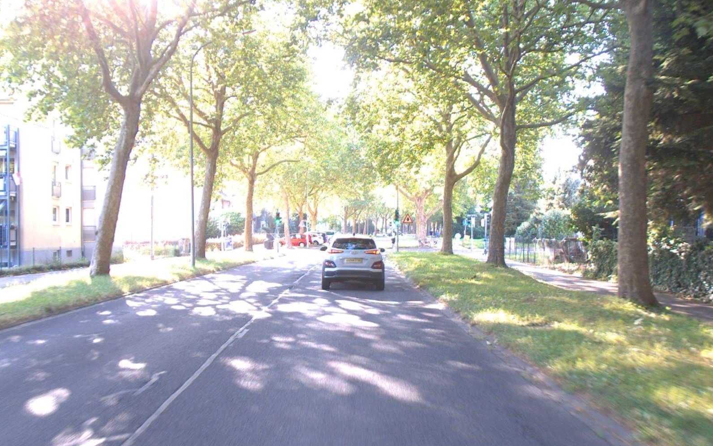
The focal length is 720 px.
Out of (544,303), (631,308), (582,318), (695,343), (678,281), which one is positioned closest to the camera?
(695,343)

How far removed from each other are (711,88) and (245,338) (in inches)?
427

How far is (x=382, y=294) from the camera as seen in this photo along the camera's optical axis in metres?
18.8

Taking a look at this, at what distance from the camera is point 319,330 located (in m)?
11.6

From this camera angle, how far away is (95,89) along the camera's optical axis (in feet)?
80.9

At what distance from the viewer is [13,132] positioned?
137ft

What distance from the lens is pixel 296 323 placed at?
12.6 m

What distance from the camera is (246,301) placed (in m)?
16.6

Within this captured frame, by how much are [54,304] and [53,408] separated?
811 cm

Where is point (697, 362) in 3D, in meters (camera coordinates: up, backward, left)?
(-1.39, -7.50, -3.56)

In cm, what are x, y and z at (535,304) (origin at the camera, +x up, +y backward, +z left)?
(-147, -1371, -340)

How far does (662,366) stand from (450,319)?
234 inches

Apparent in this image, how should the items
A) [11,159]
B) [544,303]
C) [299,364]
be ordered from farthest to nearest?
1. [11,159]
2. [544,303]
3. [299,364]

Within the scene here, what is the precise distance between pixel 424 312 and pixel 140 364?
734cm

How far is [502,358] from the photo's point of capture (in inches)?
356

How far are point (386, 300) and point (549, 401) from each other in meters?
10.6

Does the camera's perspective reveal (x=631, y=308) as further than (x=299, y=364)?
Yes

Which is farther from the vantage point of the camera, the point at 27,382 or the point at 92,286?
the point at 92,286

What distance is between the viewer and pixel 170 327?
1170 centimetres

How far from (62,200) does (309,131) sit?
55.6ft

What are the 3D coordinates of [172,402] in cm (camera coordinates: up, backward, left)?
(-156, -654, 168)

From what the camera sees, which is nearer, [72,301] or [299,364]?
[299,364]

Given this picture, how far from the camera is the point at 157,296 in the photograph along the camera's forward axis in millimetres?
17660
